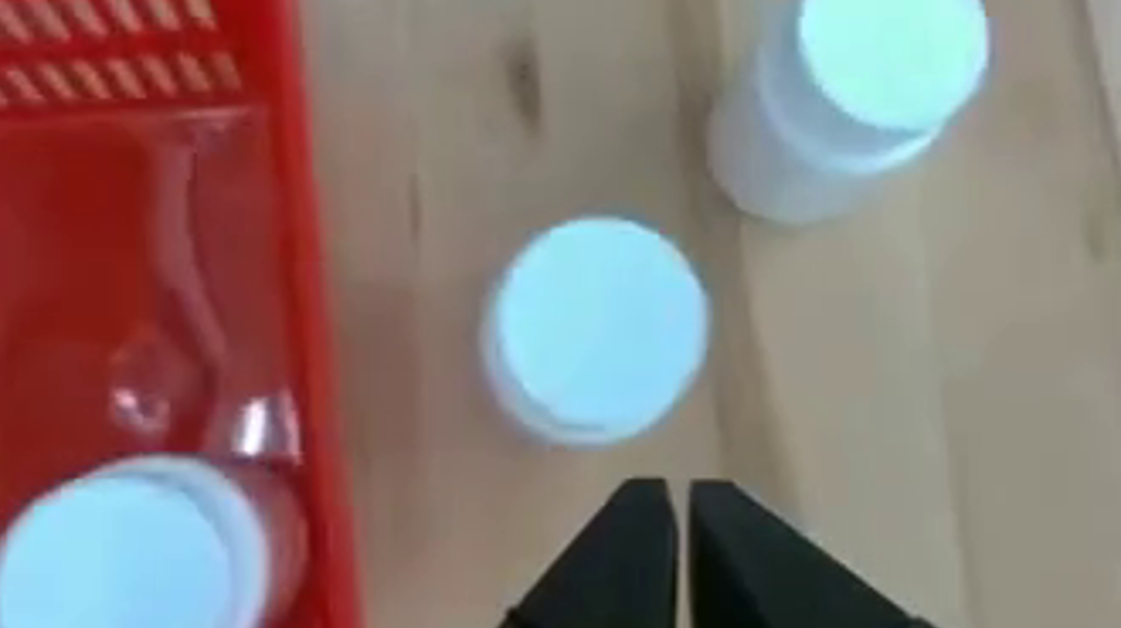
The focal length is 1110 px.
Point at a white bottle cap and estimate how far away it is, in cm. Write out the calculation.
Pixel: (599, 307)
Endpoints: (508, 276), (684, 392)
Apparent size = √((684 - 508)² + (392 - 276)²) = 211 px
Actual size ≈ 3.5 cm
Depth = focal length × actual size / apparent size = 1110 × 3.5 / 211 = 18.4 cm
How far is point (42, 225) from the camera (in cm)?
24.4
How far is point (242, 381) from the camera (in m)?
0.25
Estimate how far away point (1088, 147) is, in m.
0.28
